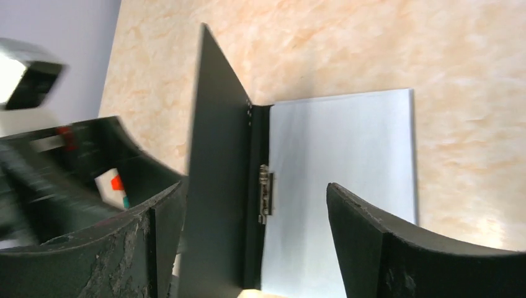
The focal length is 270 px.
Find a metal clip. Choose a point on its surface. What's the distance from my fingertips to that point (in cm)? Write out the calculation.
Where the fingertips would meet: pixel (256, 187), depth ≈ 14.9 cm
Metal clip: pixel (265, 176), depth ≈ 45.3 cm
Forward = object depth − fingertip depth = 45.3 − 14.9 = 30.4 cm
Right of the fingertips ≈ 0.8 cm
Down from the fingertips ≈ 2.3 cm
Straight-line distance = √(forward² + right² + down²) = √(30.4² + 0.8² + 2.3²) = 30.5 cm
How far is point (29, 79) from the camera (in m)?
0.18
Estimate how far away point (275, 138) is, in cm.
45.8
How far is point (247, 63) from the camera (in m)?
0.51
